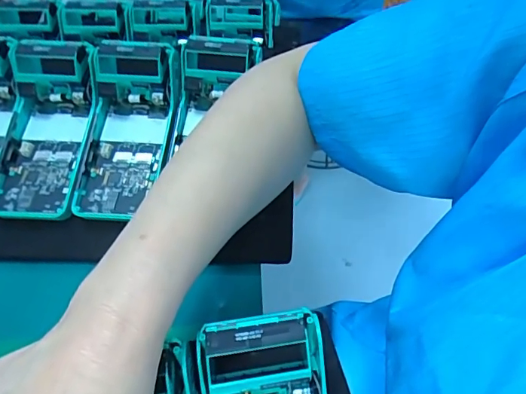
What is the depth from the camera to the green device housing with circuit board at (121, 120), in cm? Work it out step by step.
Opposite edges: (141, 42), (115, 220)
Actual span parallel to the image plane ≈ 17.7 cm
Span in the image = √((141 − 115)² + (220 − 42)²) = 180 px
Focal length ≈ 440 px
Distance = focal length × actual span ÷ span in the image = 440 × 17.7 ÷ 180 = 43.3 cm
